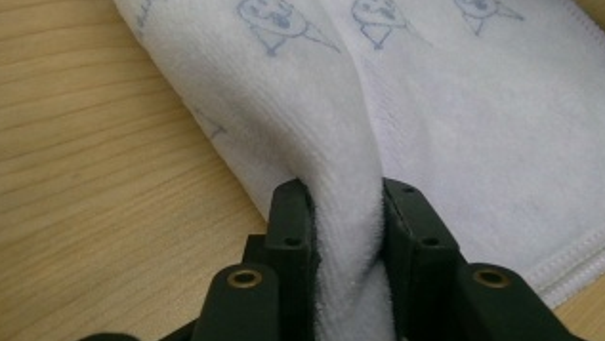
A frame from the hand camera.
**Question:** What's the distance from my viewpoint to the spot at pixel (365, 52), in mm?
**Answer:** 134

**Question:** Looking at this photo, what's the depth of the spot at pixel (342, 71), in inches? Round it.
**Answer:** 4

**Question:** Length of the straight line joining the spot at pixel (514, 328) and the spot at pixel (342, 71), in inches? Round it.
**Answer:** 3

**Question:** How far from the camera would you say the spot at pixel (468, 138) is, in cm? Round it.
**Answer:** 13

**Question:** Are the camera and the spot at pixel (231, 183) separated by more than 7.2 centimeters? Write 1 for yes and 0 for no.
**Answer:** 1

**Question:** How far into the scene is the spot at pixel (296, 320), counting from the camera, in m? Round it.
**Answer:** 0.08

